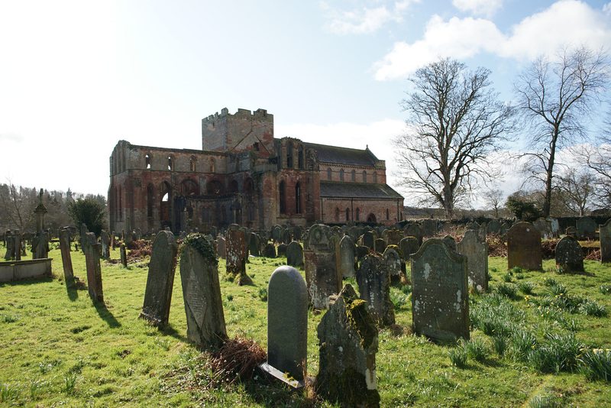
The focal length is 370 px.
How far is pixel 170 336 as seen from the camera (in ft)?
19.7

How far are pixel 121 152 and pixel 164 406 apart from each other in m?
38.1

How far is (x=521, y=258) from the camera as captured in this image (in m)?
11.0

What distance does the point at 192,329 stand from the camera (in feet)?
17.7

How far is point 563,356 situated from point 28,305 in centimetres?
983

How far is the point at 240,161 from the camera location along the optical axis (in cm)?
4041

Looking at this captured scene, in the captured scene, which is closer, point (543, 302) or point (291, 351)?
point (291, 351)

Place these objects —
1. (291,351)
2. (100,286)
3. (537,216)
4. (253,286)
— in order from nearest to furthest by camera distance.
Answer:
(291,351), (100,286), (253,286), (537,216)

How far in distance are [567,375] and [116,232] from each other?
133 ft

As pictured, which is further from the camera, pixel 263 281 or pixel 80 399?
pixel 263 281

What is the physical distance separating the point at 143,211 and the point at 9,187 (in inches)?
563

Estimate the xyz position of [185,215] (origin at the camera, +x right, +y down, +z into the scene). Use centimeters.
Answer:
(-1067, 105, 3259)

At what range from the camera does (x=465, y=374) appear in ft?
14.0

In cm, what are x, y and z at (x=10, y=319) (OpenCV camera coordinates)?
(-552, 216, 688)

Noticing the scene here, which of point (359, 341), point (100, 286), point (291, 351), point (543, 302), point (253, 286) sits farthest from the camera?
point (253, 286)

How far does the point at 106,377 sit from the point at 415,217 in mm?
68760

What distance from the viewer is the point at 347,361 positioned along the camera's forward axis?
3.60 m

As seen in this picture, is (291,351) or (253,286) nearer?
(291,351)

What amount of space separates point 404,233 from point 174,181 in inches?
1073

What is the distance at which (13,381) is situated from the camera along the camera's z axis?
4352mm

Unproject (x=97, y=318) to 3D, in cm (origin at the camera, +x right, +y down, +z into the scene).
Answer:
(-399, 220, 704)

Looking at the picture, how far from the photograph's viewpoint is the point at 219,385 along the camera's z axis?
4.18 meters

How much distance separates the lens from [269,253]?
1728 cm
